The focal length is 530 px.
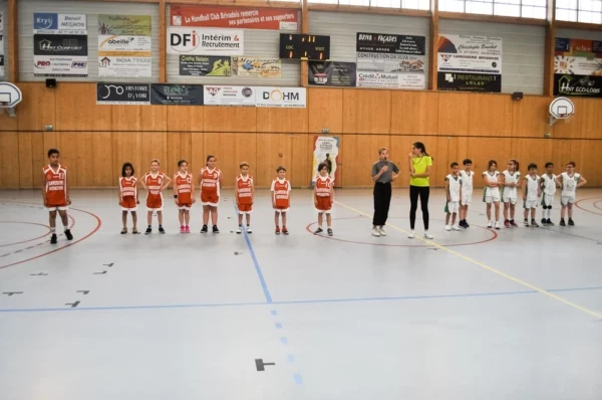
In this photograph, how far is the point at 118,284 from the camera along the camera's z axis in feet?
21.6

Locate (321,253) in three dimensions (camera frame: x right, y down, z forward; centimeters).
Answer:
(34, 89, 873)

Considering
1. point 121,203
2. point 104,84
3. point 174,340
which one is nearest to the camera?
point 174,340

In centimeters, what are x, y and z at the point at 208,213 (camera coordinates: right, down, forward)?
(-195, 28, 1105)

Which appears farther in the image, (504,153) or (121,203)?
(504,153)

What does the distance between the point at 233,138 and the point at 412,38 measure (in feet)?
30.2

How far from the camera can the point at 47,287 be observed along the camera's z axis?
6.37 meters

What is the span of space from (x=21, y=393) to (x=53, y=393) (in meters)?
0.22

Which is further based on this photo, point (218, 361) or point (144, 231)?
point (144, 231)

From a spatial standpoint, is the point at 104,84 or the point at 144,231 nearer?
the point at 144,231

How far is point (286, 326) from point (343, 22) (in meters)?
20.2

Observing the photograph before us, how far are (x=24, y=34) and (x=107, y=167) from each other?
20.1ft

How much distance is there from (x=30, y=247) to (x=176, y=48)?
48.2 feet

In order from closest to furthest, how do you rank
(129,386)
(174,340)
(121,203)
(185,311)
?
(129,386)
(174,340)
(185,311)
(121,203)

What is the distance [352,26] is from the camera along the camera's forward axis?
23.1m

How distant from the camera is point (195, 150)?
2233cm

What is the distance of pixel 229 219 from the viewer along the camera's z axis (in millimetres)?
12906

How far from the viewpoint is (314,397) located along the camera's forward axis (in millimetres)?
3547

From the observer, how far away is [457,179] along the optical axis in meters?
11.4

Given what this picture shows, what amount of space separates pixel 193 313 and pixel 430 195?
653 inches

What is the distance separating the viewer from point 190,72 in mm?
22062

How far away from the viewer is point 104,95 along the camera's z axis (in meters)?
21.6

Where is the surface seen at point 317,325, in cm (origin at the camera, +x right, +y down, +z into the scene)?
(16, 120, 505)
